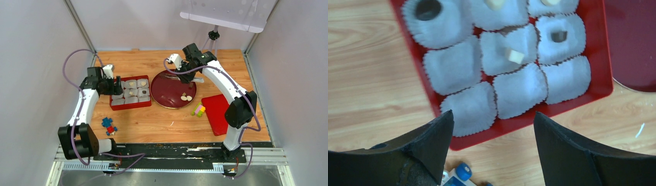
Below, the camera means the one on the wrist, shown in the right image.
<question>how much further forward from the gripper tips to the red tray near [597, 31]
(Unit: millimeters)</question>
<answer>~139 mm</answer>
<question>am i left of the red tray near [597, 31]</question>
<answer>yes</answer>
